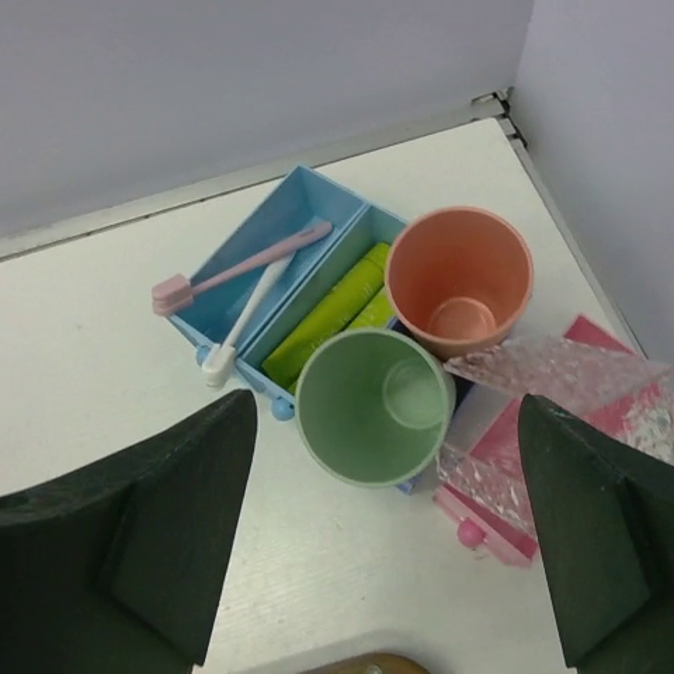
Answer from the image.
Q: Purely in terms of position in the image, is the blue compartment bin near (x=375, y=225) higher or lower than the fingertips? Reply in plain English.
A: In the image, the blue compartment bin near (x=375, y=225) appears higher than the fingertips.
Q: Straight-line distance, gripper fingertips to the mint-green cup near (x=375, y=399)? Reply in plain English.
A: Around 26.9 cm to the mint-green cup near (x=375, y=399).
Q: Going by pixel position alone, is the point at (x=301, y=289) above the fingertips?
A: Yes.
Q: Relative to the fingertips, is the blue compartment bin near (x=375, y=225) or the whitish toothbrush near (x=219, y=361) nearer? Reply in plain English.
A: Should be the whitish toothbrush.
